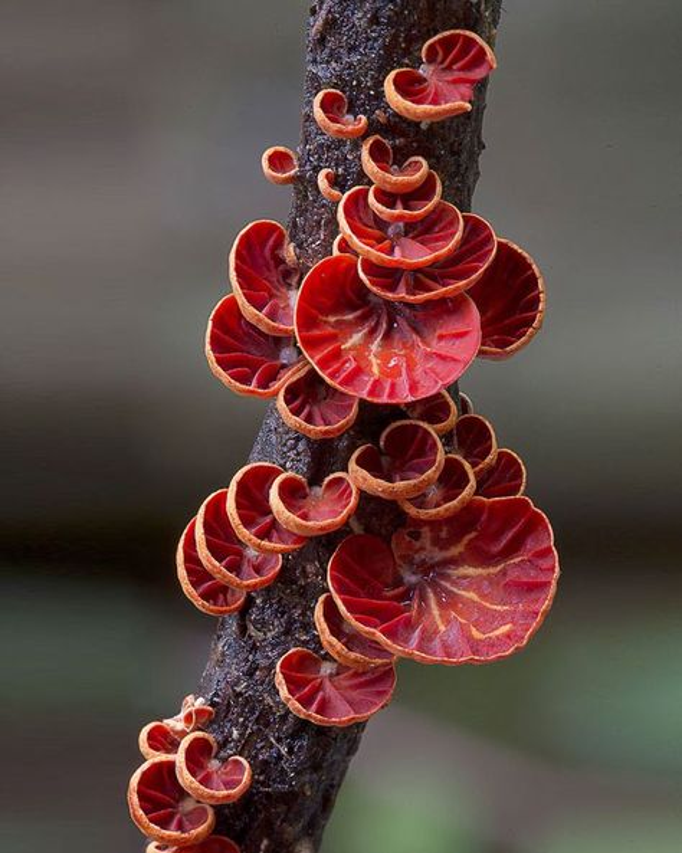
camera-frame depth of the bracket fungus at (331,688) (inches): 6
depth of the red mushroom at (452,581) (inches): 6
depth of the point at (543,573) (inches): 6
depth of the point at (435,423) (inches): 6
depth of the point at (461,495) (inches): 6
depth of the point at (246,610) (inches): 6
